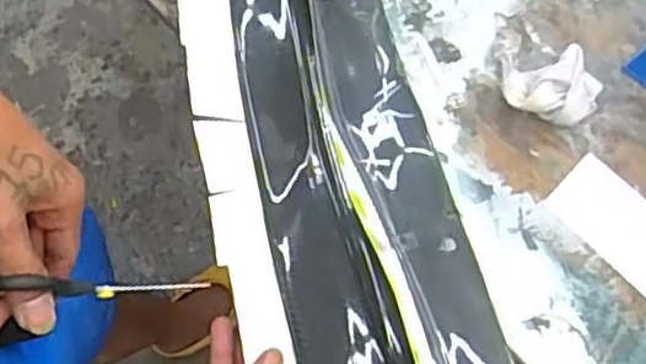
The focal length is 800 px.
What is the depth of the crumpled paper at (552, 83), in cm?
62.6
